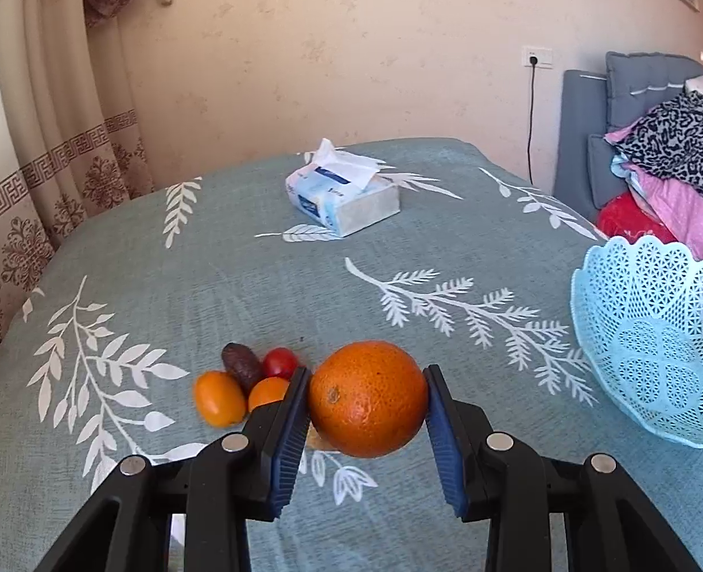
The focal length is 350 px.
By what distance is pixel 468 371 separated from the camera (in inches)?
9.77

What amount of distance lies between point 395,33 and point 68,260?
1138 mm

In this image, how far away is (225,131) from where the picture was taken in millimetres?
1031

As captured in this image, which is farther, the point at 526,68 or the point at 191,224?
the point at 526,68

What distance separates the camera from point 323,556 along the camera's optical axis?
156mm

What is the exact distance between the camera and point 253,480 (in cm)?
6.6

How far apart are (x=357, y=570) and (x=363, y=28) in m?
1.274

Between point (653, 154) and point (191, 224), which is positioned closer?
point (191, 224)

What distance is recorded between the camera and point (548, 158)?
1.388 metres

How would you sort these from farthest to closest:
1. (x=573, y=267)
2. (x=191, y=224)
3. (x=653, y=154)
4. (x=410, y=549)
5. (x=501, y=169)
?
(x=653, y=154), (x=501, y=169), (x=191, y=224), (x=573, y=267), (x=410, y=549)

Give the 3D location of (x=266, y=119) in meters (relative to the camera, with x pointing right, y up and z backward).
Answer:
(-0.282, 0.544, -1.045)

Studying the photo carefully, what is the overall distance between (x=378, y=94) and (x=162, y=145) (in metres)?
0.750

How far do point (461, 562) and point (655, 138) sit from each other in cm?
161.0

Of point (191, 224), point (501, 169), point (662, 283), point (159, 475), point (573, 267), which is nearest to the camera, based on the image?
point (159, 475)

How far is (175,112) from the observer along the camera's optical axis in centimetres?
94.3

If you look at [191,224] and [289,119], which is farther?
[289,119]

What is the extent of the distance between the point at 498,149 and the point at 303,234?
123.0 centimetres

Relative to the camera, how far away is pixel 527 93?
3.873 ft

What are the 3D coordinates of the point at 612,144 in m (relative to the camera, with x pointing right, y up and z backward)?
(1.067, 0.587, -1.079)

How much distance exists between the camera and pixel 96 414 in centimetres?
23.5

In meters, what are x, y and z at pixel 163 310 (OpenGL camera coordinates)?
(-0.194, -0.025, -0.328)

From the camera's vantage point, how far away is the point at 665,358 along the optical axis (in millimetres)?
208

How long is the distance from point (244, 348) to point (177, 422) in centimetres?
8.2
